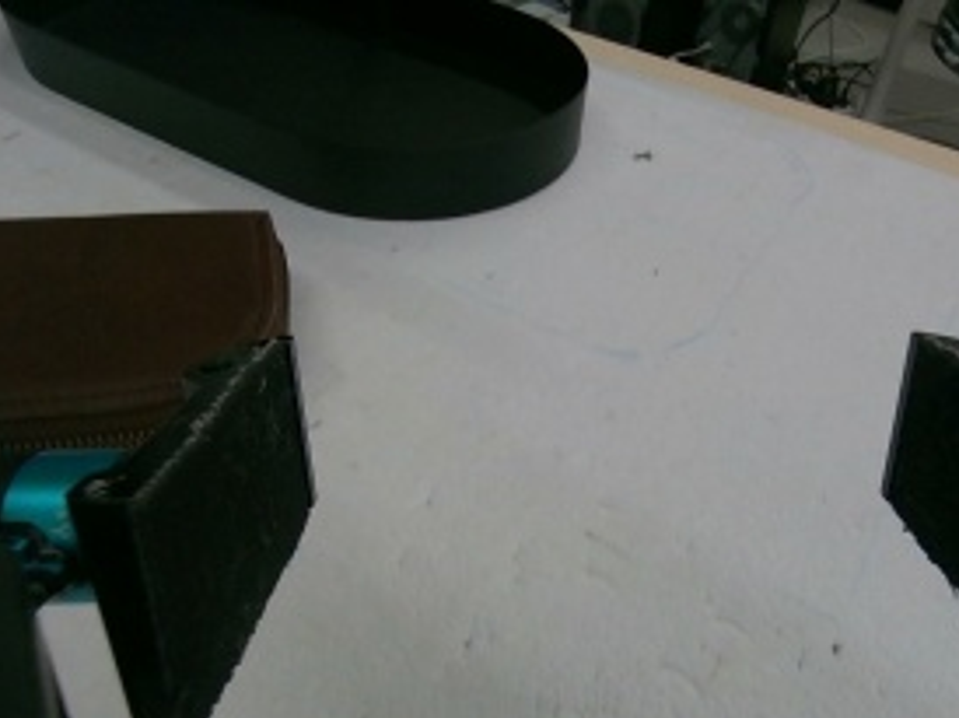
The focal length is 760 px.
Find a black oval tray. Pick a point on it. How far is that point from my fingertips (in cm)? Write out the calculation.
Where the fingertips would meet: pixel (598, 464), depth ≈ 11.2 cm
Black oval tray: pixel (393, 106), depth ≈ 35.2 cm
Forward = object depth − fingertip depth = 35.2 − 11.2 = 24.0 cm
Right of the fingertips ≈ -7.6 cm
Down from the fingertips ≈ -15.1 cm
Distance = √(forward² + right² + down²) = √(24.0² + (-7.6)² + (-15.1)²) = 29.4 cm
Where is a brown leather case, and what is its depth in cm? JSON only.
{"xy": [22, 344], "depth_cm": 18.9}
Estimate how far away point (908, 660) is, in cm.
17.8
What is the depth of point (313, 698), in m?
0.162
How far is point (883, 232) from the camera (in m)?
0.306
